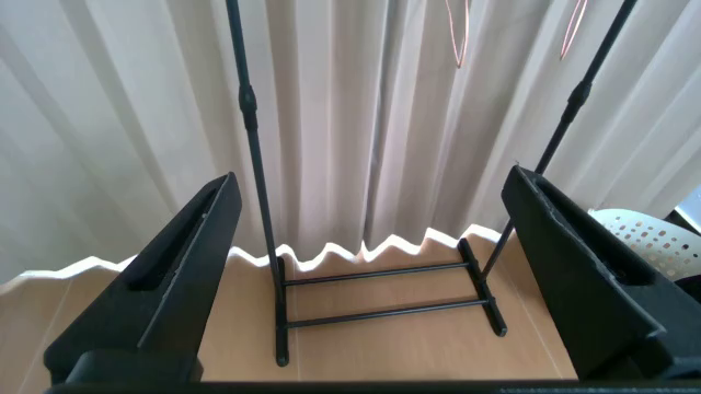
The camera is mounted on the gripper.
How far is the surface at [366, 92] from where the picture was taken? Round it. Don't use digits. Ninety-three centimetres
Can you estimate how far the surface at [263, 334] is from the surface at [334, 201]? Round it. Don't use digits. Fifty-one centimetres
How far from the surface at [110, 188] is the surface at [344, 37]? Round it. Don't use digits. Eighty-three centimetres
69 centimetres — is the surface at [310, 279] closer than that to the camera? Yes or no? No
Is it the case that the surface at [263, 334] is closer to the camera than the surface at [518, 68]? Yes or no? No
